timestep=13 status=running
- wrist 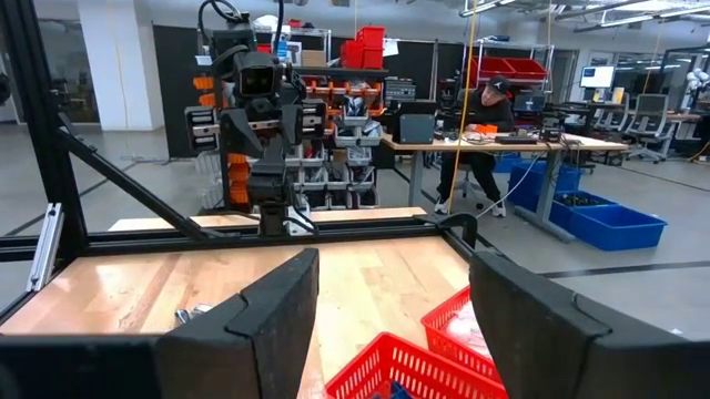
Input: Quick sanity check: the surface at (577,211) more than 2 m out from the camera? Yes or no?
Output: yes
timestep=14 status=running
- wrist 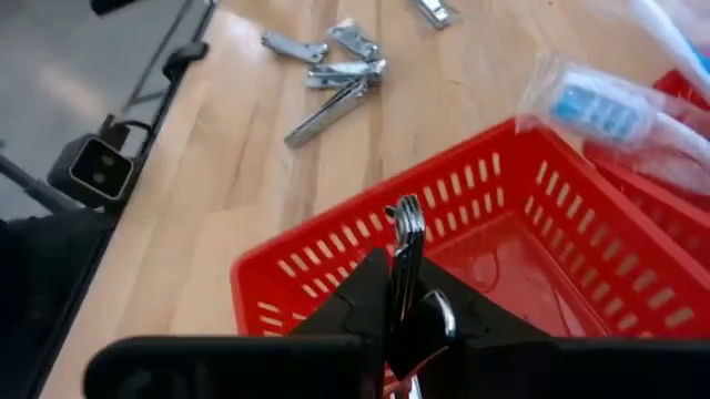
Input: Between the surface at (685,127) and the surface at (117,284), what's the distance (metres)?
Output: 0.33 m
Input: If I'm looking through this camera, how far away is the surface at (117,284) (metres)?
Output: 0.26 m
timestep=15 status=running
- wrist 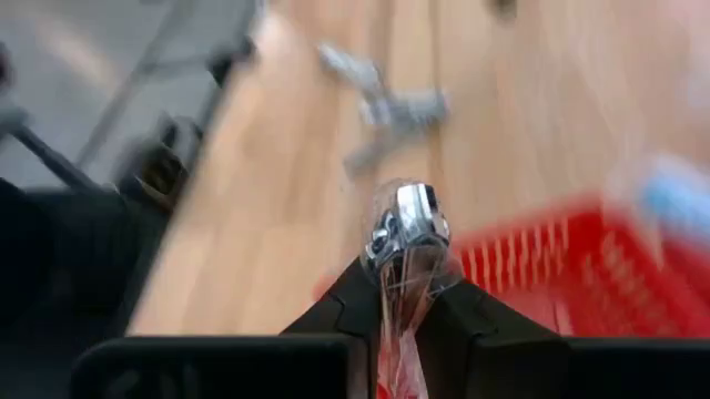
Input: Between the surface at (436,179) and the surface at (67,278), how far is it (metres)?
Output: 0.64 m
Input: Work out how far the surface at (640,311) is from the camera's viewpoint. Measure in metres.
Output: 0.17 m
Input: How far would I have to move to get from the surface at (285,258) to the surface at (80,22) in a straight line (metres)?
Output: 3.54 m
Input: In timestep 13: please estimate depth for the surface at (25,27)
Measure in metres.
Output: 0.54 m
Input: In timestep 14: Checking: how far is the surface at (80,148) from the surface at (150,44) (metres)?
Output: 2.75 m
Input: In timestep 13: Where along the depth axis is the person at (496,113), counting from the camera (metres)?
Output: 2.75 m
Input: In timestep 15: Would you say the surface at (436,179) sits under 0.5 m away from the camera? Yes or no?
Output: yes
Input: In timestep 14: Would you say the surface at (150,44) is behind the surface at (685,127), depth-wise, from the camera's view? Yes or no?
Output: yes
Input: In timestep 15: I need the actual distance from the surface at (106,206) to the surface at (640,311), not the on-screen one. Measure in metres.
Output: 0.77 m
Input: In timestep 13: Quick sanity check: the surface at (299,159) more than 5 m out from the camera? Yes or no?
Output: no
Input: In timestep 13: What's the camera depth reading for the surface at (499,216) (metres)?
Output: 3.17 m
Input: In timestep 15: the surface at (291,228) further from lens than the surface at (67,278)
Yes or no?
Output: no
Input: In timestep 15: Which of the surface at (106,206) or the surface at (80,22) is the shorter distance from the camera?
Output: the surface at (106,206)
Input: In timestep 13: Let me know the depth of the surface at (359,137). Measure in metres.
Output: 2.20 m
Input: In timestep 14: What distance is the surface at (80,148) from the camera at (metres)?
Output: 0.28 m
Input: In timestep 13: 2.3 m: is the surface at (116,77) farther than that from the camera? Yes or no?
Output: yes
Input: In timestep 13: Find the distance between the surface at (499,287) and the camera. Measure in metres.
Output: 0.09 m
